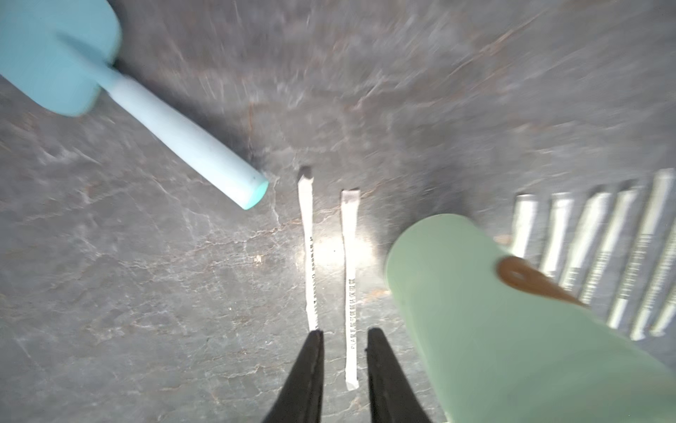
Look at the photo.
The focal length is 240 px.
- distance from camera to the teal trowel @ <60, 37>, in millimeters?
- I'd estimate 134 mm.
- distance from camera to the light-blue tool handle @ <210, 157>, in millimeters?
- I'd estimate 151 mm.
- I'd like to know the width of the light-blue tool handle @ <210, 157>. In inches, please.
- Looks like 0.8 in.
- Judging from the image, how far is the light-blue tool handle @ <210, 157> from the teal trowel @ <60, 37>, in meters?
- Best guess: 0.098 m.
